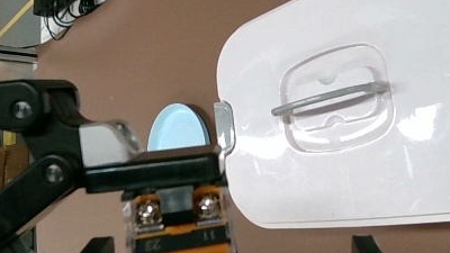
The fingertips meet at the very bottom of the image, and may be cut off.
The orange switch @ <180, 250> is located 42 mm from the end effector's fingertips.
